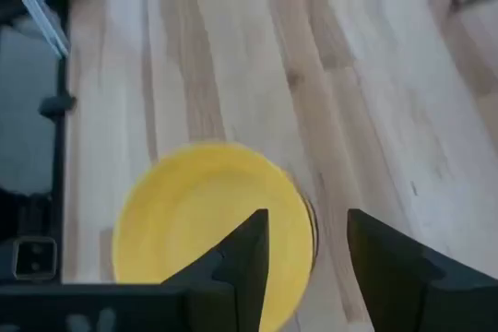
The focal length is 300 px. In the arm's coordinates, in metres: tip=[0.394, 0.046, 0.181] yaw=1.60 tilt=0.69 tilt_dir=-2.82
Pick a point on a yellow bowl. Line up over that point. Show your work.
Yellow bowl: at (216, 181)
Going straight down, the gripper lands at: (337, 244)
Gap right in the image ≈ -0.080 m
Gap up in the image ≈ 0.040 m
Image right, in the arm's axes = (cos(yaw), sin(yaw)) = (cos(1.60), sin(1.60)) = (-0.029, 1.000)
Image up, in the arm's axes = (-sin(yaw), cos(yaw)) = (-1.000, -0.029)
Move = gap right × image right + gap up × image up = -0.080 × (-0.029, 1.000) + 0.040 × (-1.000, -0.029) = (-0.038, -0.081) m
Target = tip + move = (0.394, 0.046) + (-0.038, -0.081) = (0.356, -0.035) m
Distance to move = √((-0.038)² + (-0.081)²) = 0.089 m
Lined up before moving (within 0.02 m)? 0.089 ≥ 0.02, so no
